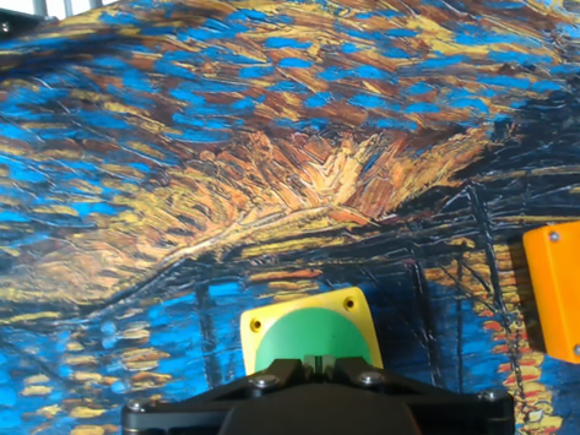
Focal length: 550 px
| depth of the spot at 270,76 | 39.6 cm |
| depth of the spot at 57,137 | 39.8 cm |
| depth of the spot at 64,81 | 40.3 cm |
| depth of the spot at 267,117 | 39.2 cm |
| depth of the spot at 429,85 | 38.8 cm |
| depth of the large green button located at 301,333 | 28.2 cm |
